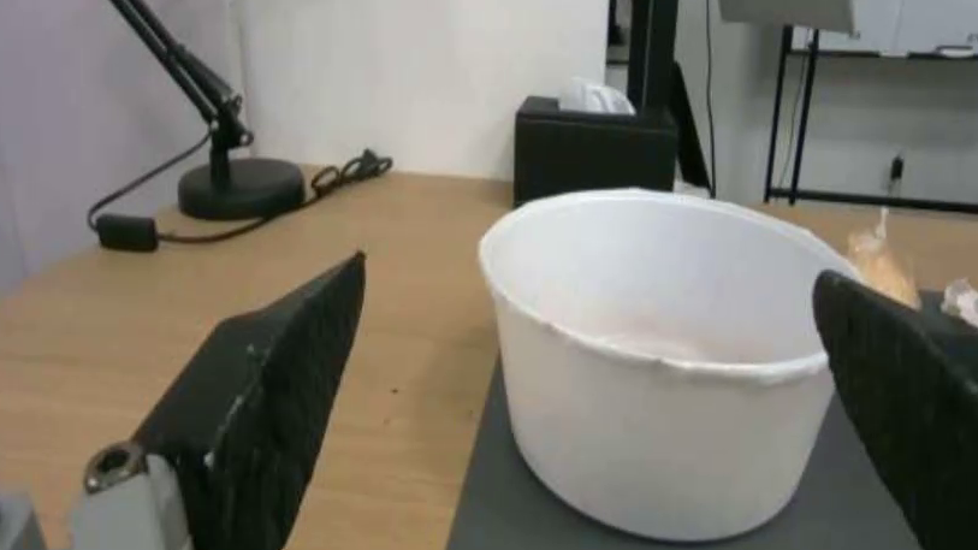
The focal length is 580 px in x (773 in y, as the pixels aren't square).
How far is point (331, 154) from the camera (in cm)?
87.3
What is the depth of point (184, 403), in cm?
8.1
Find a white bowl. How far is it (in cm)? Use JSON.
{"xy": [669, 377], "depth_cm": 25.7}
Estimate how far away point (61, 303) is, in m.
0.493
